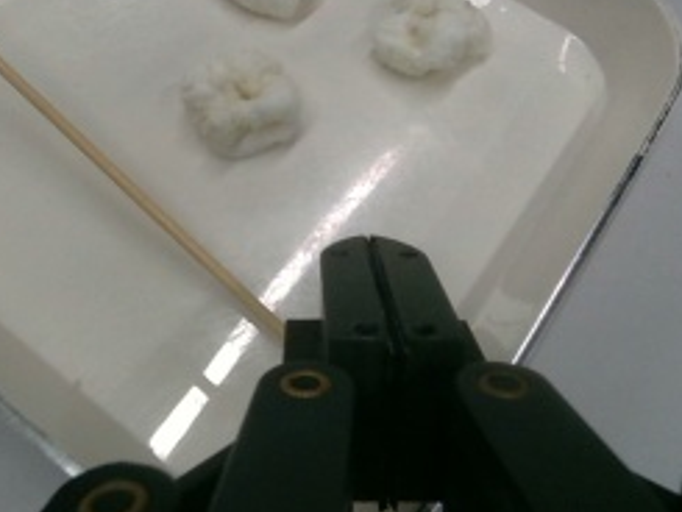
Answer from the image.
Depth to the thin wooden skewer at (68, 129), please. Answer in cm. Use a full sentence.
Along the camera's viewing axis, the thin wooden skewer at (68, 129) is 12.5 cm out.
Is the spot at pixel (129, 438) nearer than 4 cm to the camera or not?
No
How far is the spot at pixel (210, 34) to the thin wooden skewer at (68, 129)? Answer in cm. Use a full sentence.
The actual distance between the spot at pixel (210, 34) and the thin wooden skewer at (68, 129) is close to 4.0 cm.
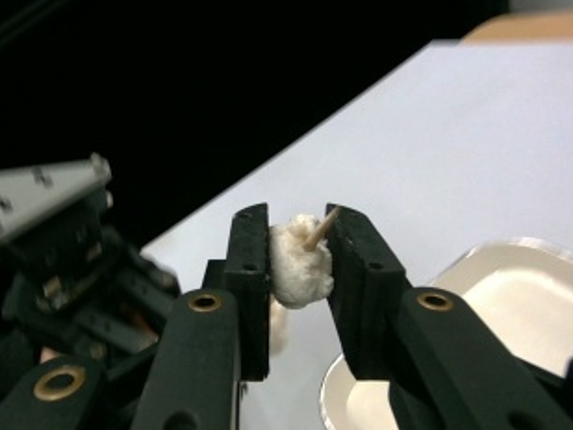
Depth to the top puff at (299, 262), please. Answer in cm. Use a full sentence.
Along the camera's viewing axis, the top puff at (299, 262) is 9.0 cm out.
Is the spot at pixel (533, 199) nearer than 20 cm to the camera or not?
No
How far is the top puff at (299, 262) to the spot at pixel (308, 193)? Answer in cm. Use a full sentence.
The actual distance between the top puff at (299, 262) and the spot at pixel (308, 193) is close to 34.3 cm.
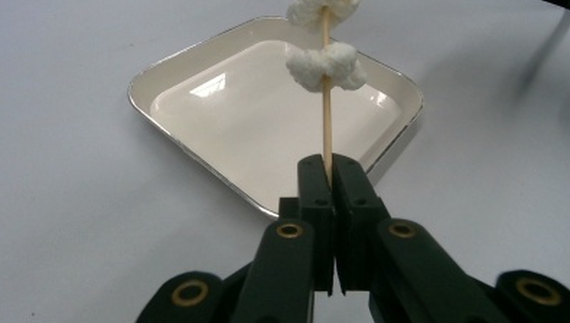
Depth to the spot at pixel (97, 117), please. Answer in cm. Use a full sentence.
Along the camera's viewing axis, the spot at pixel (97, 117) is 19.8 cm out.
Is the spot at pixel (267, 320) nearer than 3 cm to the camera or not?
No
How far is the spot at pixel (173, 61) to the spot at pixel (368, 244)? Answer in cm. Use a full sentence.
The actual distance between the spot at pixel (173, 61) and the spot at pixel (368, 244) is close to 19.1 cm.
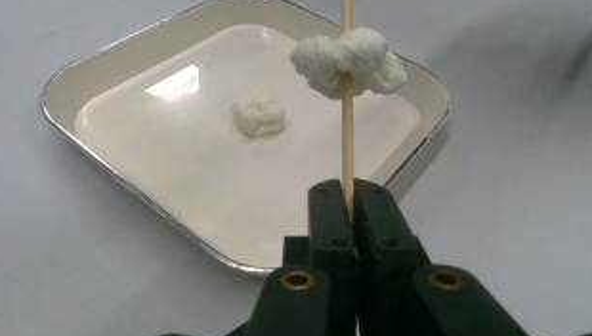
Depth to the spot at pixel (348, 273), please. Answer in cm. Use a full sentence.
Along the camera's viewing axis, the spot at pixel (348, 273) is 7.7 cm out.
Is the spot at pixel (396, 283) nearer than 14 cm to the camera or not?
Yes
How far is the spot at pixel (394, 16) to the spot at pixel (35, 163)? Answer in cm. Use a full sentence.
The actual distance between the spot at pixel (394, 16) and the spot at pixel (35, 163) is close to 23.8 cm.
